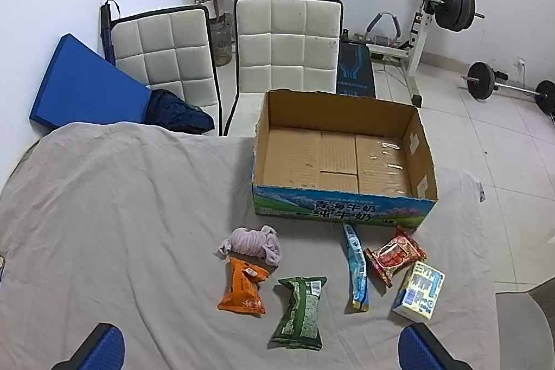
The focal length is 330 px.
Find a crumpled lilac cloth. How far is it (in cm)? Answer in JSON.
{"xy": [253, 242], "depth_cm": 56.6}
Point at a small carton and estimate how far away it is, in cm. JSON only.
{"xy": [420, 290], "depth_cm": 50.7}
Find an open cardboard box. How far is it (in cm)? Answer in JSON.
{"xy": [340, 206], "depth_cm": 56.6}
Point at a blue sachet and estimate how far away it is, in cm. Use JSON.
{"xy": [356, 274], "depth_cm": 55.8}
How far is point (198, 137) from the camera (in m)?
0.741
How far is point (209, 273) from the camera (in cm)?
57.9
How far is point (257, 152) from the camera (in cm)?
58.9
